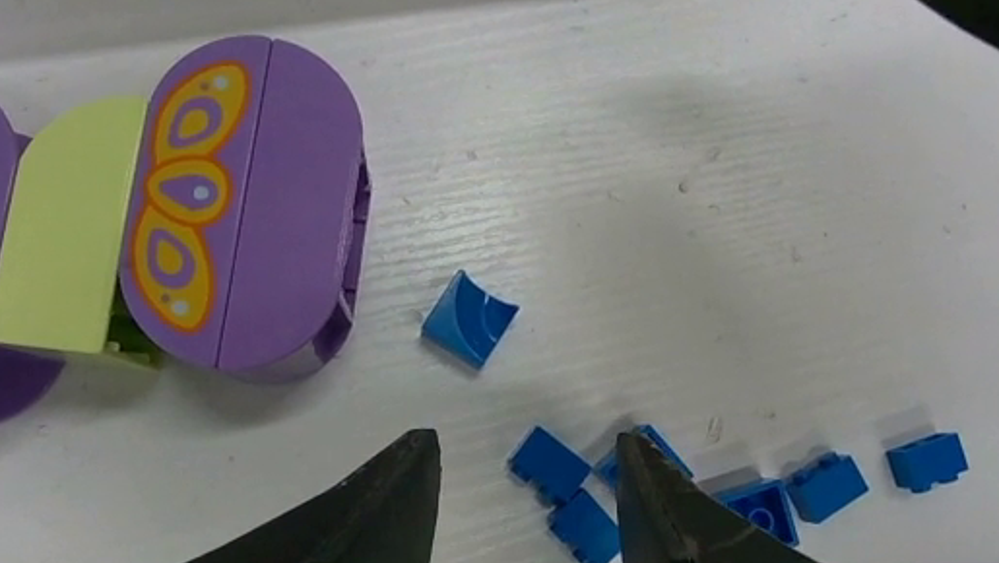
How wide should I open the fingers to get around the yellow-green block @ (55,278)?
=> 1.8 centimetres
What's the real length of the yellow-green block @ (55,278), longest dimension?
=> 4.4 centimetres
